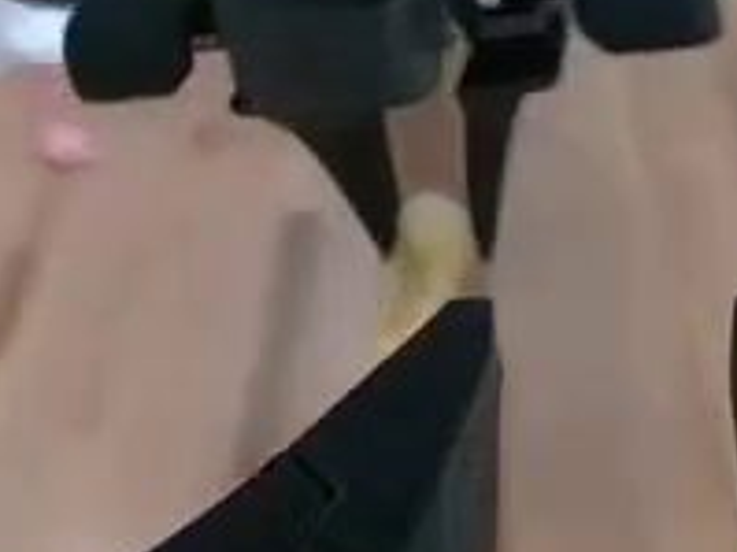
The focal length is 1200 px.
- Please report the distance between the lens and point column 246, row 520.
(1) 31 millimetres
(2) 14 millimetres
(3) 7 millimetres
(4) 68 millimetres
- 4
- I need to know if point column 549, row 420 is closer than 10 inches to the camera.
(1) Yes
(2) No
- 2
